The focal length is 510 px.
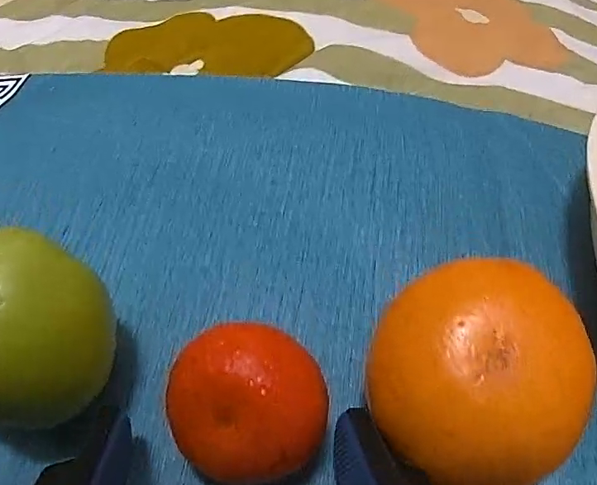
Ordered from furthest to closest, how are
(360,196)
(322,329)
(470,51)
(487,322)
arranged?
(470,51)
(360,196)
(322,329)
(487,322)

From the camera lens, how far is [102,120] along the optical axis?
208 millimetres

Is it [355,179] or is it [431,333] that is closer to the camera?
[431,333]

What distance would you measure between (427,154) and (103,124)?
137 mm

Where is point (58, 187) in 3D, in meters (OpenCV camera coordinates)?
(-0.092, -0.023, 0.181)

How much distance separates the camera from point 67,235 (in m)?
0.166

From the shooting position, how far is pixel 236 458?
0.101m

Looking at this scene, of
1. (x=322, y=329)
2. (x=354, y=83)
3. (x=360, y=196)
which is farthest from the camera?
(x=354, y=83)

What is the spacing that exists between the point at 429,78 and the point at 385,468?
0.541 meters

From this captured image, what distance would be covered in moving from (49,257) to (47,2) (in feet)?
2.481

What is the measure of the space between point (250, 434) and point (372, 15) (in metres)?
0.632

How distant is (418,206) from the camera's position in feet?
0.595

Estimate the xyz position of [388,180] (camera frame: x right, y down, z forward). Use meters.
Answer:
(0.034, -0.024, 0.189)

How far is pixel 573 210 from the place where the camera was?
18.5cm

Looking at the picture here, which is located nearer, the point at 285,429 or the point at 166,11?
the point at 285,429

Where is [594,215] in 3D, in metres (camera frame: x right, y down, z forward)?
(0.095, -0.011, 0.142)

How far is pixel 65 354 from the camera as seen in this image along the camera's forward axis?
103mm

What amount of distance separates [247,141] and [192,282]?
70 millimetres

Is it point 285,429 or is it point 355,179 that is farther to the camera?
point 355,179

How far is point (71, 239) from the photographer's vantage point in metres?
0.165

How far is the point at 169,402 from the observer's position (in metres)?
0.109

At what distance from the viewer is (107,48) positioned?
1.921ft

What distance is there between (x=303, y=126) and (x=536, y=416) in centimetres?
14.9
